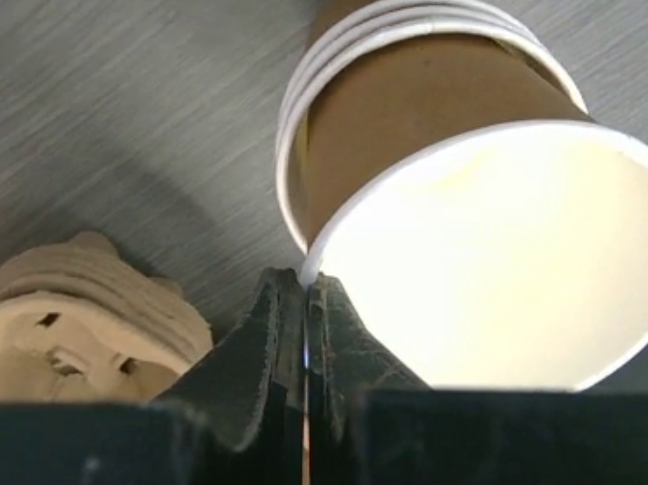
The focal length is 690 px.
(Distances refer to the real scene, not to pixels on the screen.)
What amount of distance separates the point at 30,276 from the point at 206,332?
0.08 m

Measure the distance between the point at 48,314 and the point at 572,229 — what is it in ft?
0.82

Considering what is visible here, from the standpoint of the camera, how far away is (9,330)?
0.28m

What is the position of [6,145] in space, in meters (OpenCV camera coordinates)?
(-0.143, -0.044, 0.304)

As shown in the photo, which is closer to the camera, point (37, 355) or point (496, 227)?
point (496, 227)

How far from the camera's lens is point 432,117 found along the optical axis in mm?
136

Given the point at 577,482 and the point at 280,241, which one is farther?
the point at 280,241

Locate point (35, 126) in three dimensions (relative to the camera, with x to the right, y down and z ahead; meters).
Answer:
(-0.128, -0.052, 0.300)

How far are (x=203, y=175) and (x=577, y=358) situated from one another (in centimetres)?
19.7

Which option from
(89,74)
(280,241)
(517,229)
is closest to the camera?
(517,229)

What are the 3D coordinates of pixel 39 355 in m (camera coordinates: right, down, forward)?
(-0.137, 0.054, 0.332)

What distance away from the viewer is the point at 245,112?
0.989 ft

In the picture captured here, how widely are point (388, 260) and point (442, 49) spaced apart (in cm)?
6.1

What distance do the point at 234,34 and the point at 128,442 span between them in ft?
0.88

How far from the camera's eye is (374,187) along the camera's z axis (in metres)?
0.13

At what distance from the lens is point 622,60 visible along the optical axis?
0.30 meters

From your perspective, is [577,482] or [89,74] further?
[89,74]

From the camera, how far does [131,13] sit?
0.27m

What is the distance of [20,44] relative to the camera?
27.8cm

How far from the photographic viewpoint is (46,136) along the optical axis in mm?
303

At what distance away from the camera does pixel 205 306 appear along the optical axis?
1.194 feet

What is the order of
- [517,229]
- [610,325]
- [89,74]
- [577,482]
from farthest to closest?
1. [89,74]
2. [517,229]
3. [610,325]
4. [577,482]

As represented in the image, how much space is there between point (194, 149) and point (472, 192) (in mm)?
152
